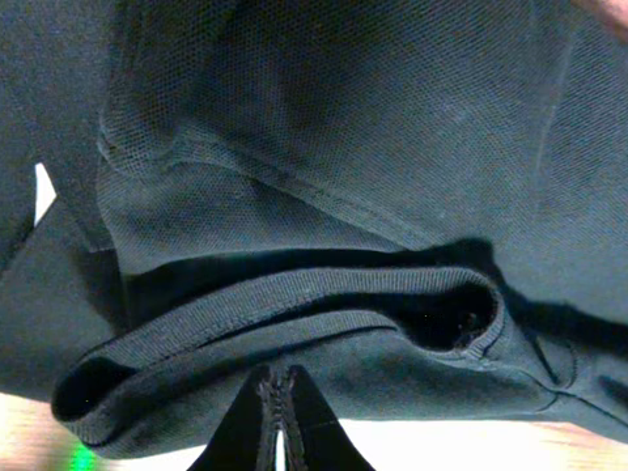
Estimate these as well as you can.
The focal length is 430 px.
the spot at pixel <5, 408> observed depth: 19 centimeters
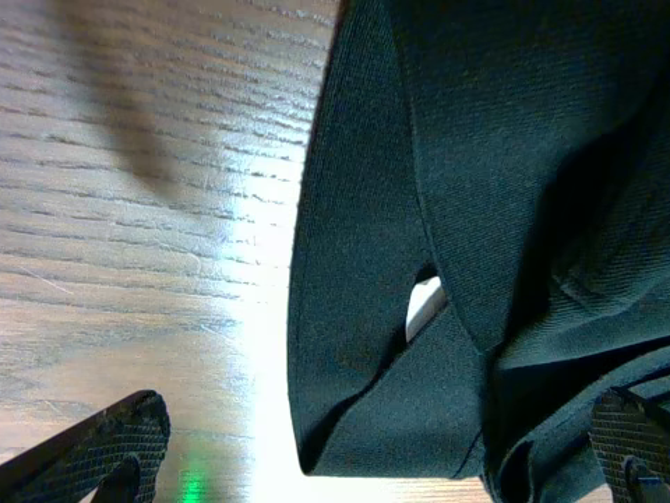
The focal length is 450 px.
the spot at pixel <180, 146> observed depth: 11 centimeters
